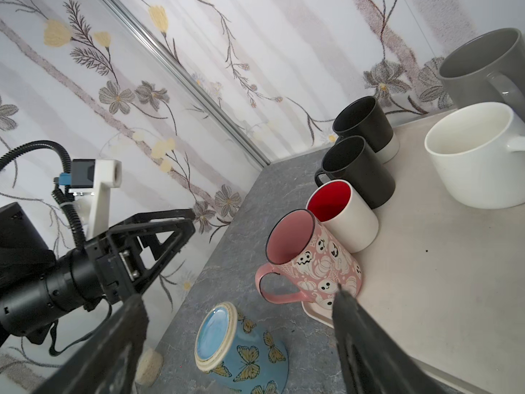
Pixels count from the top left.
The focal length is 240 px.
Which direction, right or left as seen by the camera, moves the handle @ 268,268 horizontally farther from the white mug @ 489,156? left
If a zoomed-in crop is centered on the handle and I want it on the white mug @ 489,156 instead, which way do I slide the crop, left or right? right
